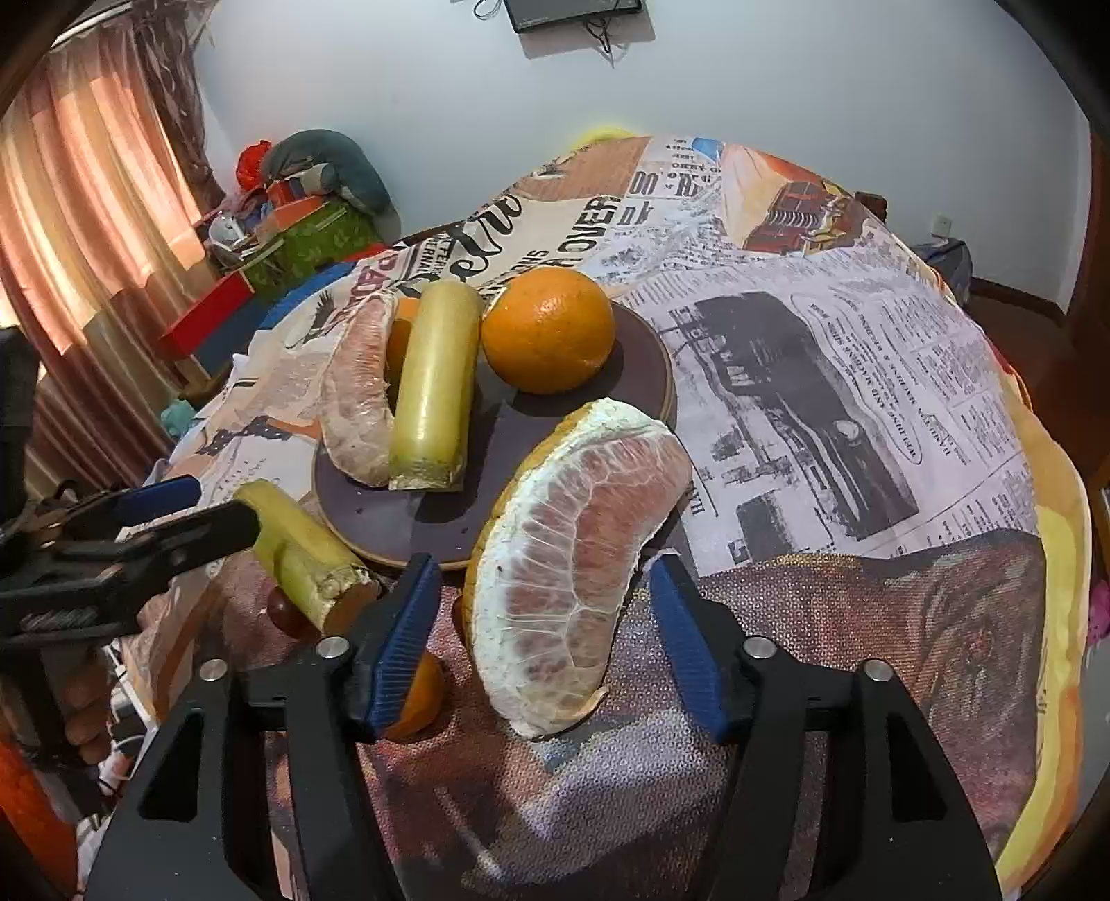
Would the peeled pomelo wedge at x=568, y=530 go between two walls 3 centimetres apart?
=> No.
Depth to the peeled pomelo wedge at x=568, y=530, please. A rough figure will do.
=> About 13 centimetres.
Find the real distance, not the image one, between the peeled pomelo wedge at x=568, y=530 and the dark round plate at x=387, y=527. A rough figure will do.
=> About 10 centimetres.
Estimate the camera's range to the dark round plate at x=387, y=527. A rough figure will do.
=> About 18 centimetres.
